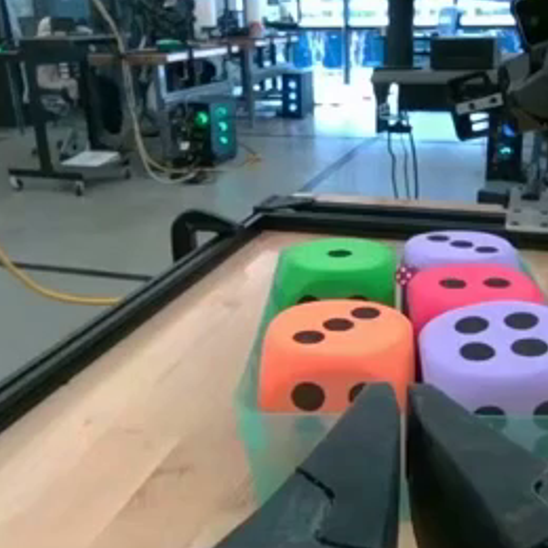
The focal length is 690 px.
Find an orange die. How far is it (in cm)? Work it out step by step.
Position in the image: (336, 342)
Edges: (262, 356), (414, 356)
Apparent size = 414 − 262 = 152 px
Physical size ≈ 7.8 cm
Distance = focal length × physical size ÷ apparent size = 690 × 7.8 ÷ 152 = 35.4 cm
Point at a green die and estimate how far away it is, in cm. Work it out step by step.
Position in the image: (336, 268)
Edges: (275, 276), (395, 269)
Apparent size = √((395 − 275)² + (276 − 269)²) = 120 px
Physical size ≈ 8.2 cm
Distance = focal length × physical size ÷ apparent size = 690 × 8.2 ÷ 120 = 47.1 cm
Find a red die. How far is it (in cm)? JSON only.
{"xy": [452, 287], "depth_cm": 42.5}
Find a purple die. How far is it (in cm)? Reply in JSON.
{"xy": [504, 357], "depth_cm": 32.6}
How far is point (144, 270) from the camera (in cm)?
312.5
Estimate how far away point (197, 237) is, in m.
0.801
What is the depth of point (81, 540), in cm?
33.9
